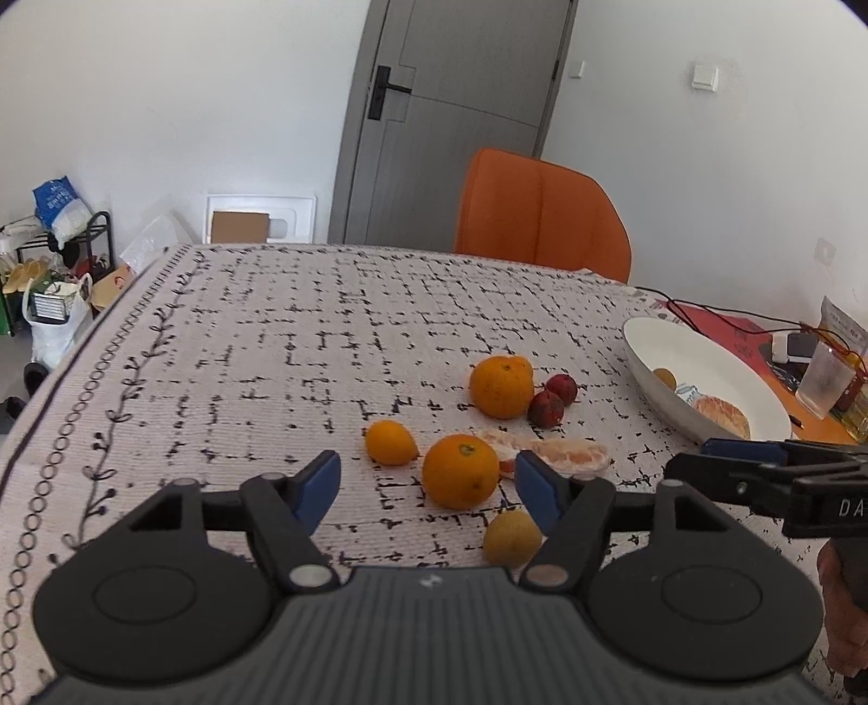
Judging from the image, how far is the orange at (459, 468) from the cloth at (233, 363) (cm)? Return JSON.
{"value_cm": 16.8}
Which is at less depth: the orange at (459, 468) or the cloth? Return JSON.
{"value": "orange"}
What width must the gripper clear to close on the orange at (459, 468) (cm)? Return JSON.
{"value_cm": 3.7}
